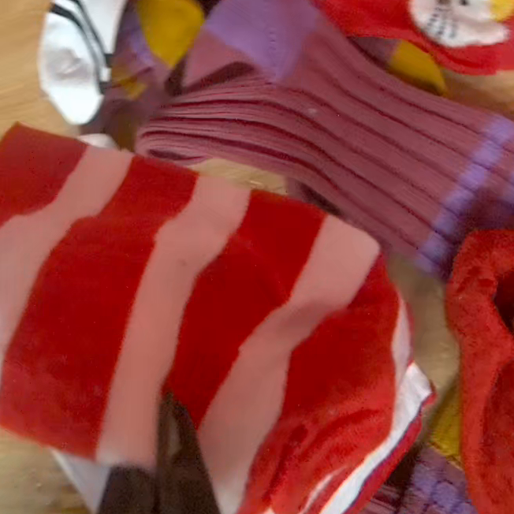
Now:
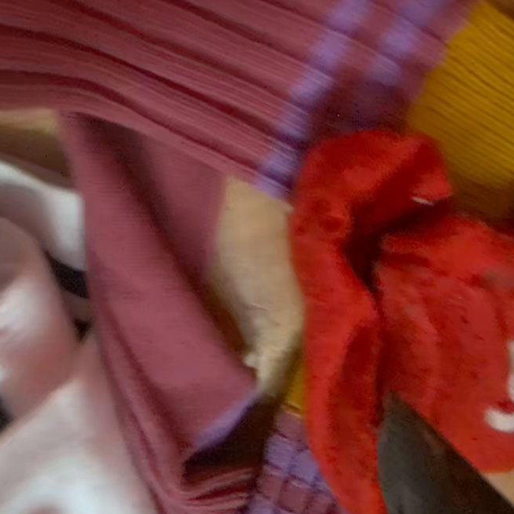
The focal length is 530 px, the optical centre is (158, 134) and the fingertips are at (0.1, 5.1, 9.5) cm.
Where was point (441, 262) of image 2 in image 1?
out of view
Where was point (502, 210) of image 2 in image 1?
out of view
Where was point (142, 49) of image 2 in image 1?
[350, 156]
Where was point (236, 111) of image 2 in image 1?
[407, 206]
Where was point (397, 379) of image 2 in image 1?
out of view
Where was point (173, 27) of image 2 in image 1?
[371, 147]
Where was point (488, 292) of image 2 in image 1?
out of view
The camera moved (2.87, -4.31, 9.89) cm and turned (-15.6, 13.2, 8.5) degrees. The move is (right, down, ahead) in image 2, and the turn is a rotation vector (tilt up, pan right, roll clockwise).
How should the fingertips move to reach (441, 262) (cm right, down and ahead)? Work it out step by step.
In image 1: out of view, so can't triangulate
Depth by eye ≈ 14.2 cm
Right of the camera ≈ 7.6 cm
Down from the camera ≈ 3.2 cm
Offset = (right, down, depth) - fingertips = (7.6, 3.2, 14.2) - (0.1, 5.1, 9.5) = (7.5, -1.9, 4.7) cm
If I closed now, would that point be between the fingertips? no
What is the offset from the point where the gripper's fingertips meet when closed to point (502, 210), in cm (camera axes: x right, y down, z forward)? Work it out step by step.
In image 1: out of view, so can't triangulate
Depth by eye ≈ 16.2 cm
Right of the camera = (x - centre x) * depth / focal length = (502 - 158) * 16.2 / 530 = 10.5 cm
Down from the camera = (y - centre y) * depth / focal length = (210 - 134) * 16.2 / 530 = 2.3 cm
Offset = (right, down, depth) - fingertips = (10.5, 2.3, 16.2) - (0.1, 5.1, 9.5) = (10.4, -2.8, 6.7) cm
If I closed now, would that point be between the fingertips? no
